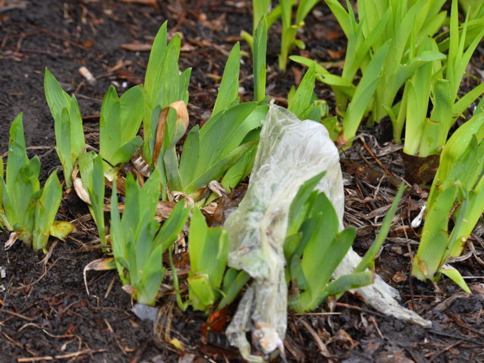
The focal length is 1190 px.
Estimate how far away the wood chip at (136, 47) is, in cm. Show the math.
Edge pixels: (120, 47), (151, 47)
Physical span ≈ 4.7 cm
Span in pixels = 151 - 120 = 31 px
Depth = focal length × physical span / span in pixels = 1190 × 4.7 / 31 = 180.4 cm
